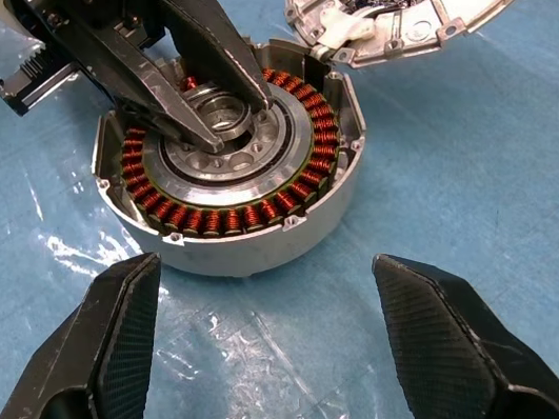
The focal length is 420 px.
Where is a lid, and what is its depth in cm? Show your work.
Pixel: (357, 21)
Opposite edges: (287, 21), (486, 21)
Apparent size = 486 − 287 = 199 px
True size ≈ 6.8 cm
Distance from the camera = focal length × true size ÷ apparent size = 420 × 6.8 ÷ 199 = 14.4 cm
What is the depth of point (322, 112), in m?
0.14
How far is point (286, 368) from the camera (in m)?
0.13
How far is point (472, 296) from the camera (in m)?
0.07
